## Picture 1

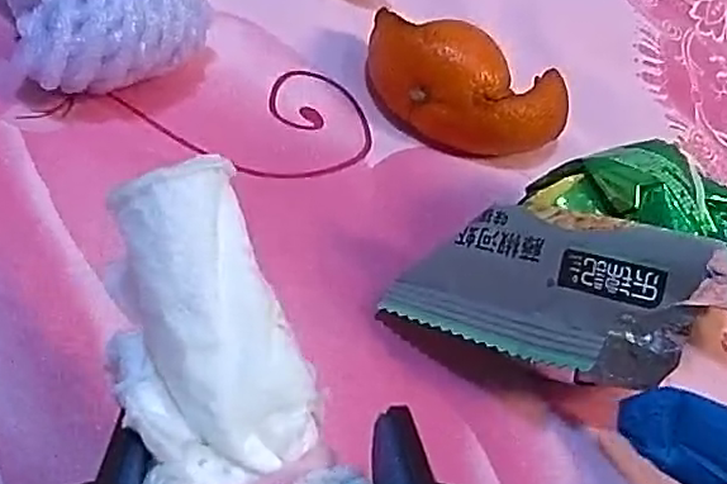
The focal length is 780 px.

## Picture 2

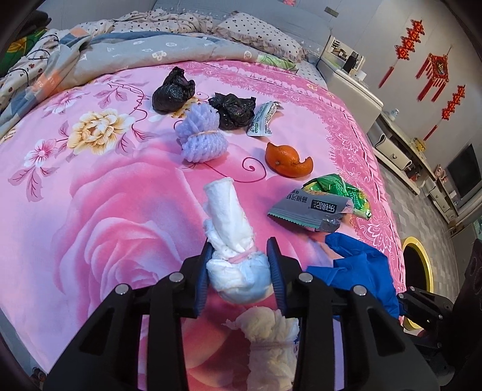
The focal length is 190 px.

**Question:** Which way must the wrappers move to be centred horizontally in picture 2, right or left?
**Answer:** left

